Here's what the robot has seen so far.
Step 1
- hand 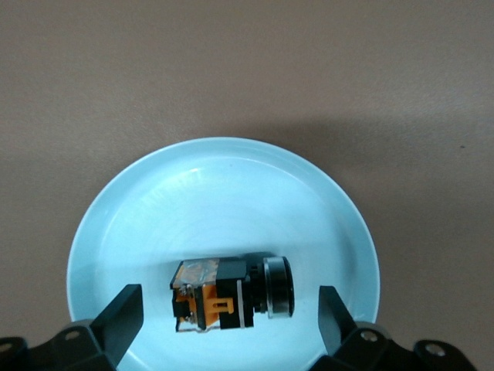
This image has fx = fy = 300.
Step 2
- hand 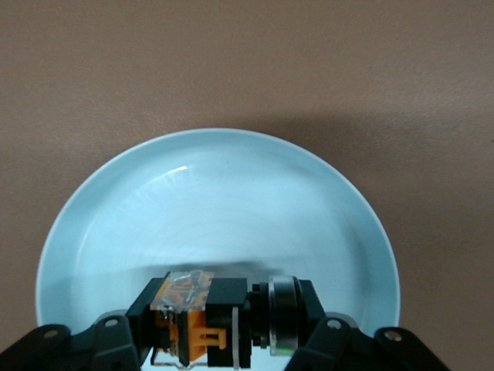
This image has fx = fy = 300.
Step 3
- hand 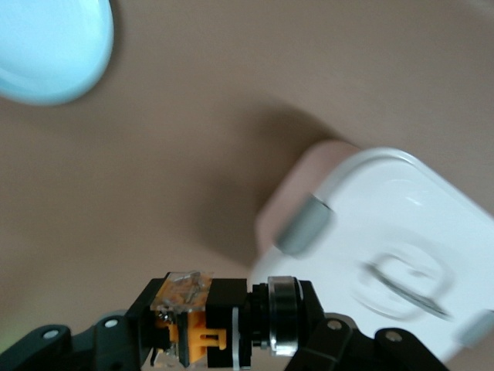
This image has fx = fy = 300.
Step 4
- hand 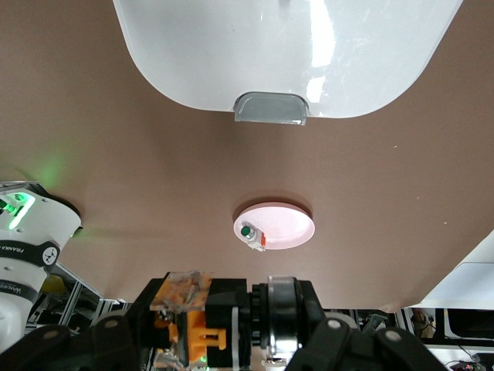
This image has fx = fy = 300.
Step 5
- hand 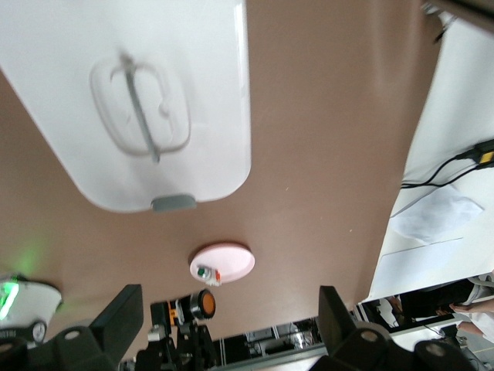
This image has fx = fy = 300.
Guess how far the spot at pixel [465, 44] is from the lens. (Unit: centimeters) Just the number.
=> 50.9
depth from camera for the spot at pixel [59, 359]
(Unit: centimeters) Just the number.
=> 9.3
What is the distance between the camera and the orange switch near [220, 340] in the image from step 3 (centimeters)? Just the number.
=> 11.9
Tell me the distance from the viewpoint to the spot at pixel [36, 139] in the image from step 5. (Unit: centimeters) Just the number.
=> 49.3
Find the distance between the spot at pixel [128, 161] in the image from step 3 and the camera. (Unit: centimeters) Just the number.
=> 40.7
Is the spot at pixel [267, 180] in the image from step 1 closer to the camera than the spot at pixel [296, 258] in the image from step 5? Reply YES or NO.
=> YES
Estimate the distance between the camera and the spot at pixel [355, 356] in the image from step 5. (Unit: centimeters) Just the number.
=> 9.4
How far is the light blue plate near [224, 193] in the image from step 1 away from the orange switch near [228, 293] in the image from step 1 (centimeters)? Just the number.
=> 5.7
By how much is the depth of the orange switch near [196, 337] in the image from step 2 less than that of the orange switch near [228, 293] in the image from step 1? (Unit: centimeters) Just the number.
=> 3.7
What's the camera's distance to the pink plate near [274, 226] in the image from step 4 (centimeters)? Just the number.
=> 69.1
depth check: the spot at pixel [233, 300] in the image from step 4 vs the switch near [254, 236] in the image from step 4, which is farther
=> switch near [254, 236] in the image from step 4
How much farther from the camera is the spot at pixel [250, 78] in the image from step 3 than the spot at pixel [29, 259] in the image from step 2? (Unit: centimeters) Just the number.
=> 22.1
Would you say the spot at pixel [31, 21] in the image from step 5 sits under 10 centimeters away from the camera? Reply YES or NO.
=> NO
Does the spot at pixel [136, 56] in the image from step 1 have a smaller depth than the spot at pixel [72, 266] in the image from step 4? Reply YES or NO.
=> YES
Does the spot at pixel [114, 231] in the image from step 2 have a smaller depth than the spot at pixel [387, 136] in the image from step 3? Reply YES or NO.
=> YES
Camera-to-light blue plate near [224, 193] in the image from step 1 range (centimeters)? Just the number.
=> 18.1
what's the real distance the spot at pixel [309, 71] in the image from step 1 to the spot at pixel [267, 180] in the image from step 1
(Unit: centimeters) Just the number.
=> 7.1
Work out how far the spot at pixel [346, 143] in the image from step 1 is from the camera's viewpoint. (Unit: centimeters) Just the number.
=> 18.6
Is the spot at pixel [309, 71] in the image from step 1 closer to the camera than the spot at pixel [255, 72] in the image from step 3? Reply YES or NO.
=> YES
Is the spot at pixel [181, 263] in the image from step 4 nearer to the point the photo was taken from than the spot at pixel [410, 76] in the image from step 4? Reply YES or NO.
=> NO
